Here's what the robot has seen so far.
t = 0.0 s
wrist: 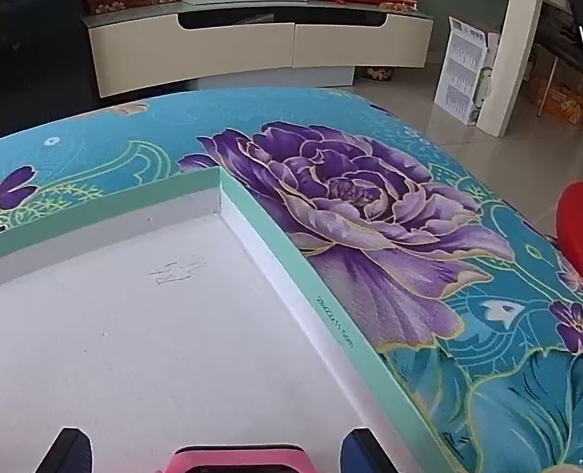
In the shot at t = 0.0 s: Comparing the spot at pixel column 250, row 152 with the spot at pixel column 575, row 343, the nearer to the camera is the spot at pixel column 575, row 343.
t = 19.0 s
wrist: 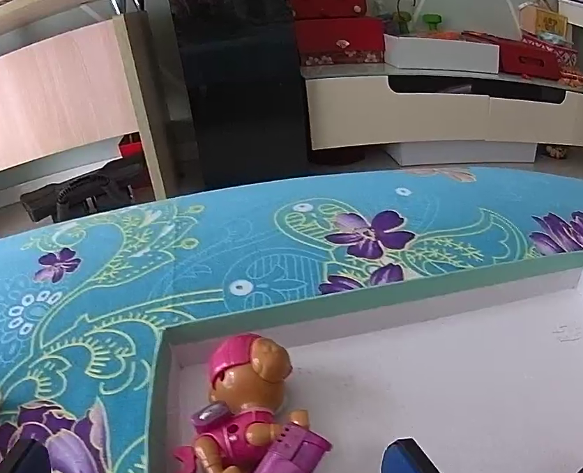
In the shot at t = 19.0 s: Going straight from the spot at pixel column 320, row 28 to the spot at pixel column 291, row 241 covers 1.19m.
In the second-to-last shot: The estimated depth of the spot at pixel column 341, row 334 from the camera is 0.17m.
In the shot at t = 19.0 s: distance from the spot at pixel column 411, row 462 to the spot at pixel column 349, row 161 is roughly 1.42m
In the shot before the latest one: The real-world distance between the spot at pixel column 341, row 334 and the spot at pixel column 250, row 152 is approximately 0.17m.
